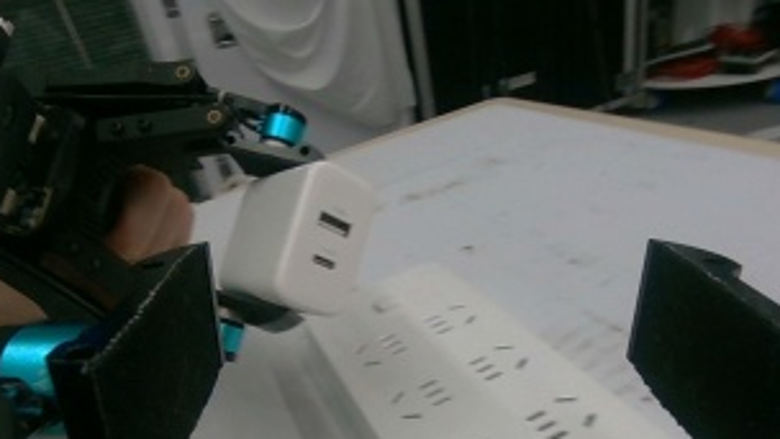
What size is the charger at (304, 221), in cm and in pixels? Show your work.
Real span ≈ 4.6 cm
Edges: (279, 303), (323, 161)
Apparent span = √((323 − 279)² + (303 − 161)²) = 149 px
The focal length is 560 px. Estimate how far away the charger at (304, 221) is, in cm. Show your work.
Depth = focal length × real span / apparent span = 560 × 4.6 / 149 = 17.3 cm
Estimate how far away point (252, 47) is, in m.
1.692
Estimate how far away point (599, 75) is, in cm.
149.4
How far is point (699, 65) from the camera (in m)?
2.742
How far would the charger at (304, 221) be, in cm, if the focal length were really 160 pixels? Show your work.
Depth = focal length × real span / apparent span = 160 × 4.6 / 149 = 4.9 cm
